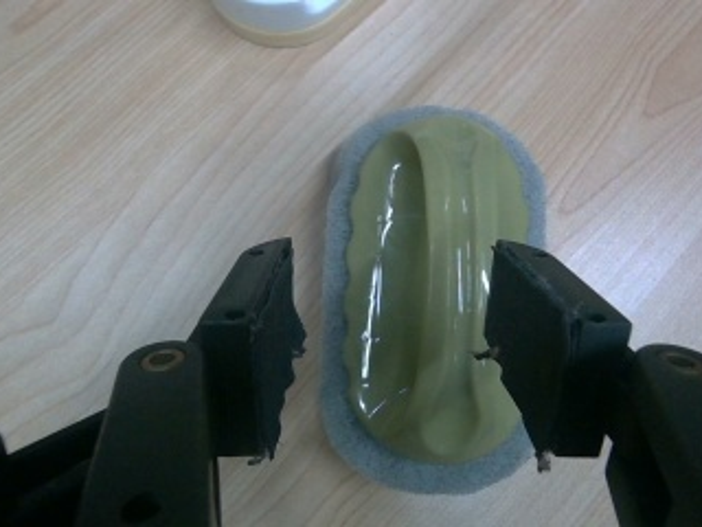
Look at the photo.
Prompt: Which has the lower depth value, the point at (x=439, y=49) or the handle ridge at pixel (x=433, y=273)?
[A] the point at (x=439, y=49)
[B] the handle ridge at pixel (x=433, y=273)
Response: [B]

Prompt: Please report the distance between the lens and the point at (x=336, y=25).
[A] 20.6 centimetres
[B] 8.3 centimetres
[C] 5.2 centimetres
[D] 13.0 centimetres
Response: [A]

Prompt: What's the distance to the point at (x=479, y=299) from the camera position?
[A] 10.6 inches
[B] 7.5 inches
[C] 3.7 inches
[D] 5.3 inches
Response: [D]

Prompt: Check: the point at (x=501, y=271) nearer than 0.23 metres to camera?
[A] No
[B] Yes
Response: [B]

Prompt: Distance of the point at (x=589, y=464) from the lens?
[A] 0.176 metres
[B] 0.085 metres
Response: [A]

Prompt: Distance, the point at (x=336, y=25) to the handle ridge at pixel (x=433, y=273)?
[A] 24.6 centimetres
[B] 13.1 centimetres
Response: [B]

